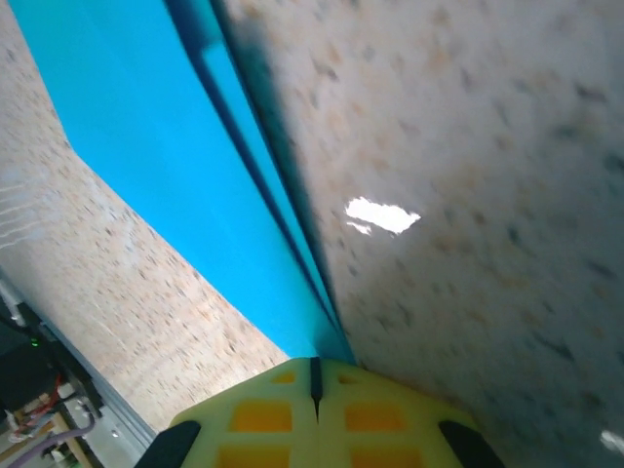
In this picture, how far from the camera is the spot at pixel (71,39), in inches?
4.1 in
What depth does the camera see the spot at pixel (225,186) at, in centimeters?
8.6 cm
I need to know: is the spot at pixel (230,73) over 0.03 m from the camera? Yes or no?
yes
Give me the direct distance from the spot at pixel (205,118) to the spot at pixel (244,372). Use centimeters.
8.6 cm
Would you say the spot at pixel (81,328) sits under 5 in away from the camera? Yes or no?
no
